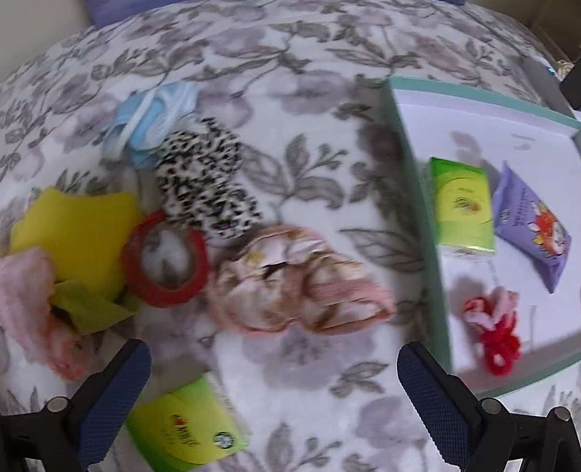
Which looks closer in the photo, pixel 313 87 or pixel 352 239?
pixel 352 239

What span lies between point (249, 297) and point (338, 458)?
0.115 meters

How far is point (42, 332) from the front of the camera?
109 mm

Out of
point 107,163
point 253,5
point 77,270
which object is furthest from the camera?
point 253,5

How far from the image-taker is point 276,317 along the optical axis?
156 mm

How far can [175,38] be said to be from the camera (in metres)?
0.274

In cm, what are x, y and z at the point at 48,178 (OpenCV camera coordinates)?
(-23.3, -6.1, 21.4)

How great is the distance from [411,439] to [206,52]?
0.367 m

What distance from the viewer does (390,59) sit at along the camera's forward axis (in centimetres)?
25.2

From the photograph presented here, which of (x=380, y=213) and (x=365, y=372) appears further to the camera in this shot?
(x=380, y=213)

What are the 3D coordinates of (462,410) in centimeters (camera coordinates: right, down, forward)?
(4.9, 4.7, 6.1)

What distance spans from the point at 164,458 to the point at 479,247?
22.7cm

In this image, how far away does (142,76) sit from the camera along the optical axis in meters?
0.237

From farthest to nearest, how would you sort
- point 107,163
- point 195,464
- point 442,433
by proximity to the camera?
point 107,163 → point 195,464 → point 442,433

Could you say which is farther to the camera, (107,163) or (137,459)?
(107,163)

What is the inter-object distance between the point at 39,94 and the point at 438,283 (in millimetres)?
500

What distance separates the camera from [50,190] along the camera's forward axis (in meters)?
0.164

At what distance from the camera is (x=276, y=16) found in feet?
0.921

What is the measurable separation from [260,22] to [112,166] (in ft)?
0.752

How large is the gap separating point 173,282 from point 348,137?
0.164 metres

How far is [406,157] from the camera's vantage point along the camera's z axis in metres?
0.187

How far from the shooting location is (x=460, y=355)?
0.160 m

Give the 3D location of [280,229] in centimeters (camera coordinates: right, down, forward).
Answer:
(-0.6, -0.4, 17.2)
